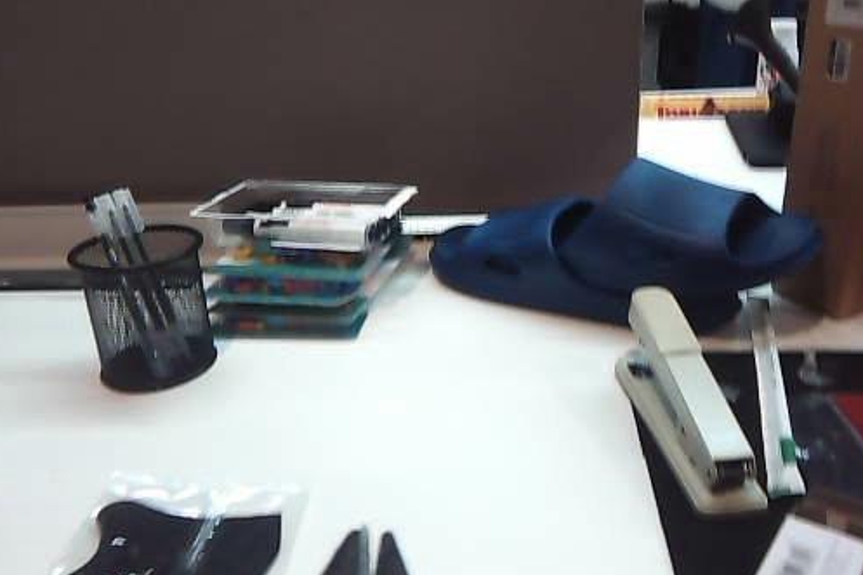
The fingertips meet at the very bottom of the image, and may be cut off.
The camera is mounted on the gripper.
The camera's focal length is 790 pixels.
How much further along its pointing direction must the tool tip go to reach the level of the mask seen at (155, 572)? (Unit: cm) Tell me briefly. 19.0 cm more.
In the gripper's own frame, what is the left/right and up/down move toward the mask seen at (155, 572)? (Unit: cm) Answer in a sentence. Shift it 14.1 cm left and 26.9 cm down.
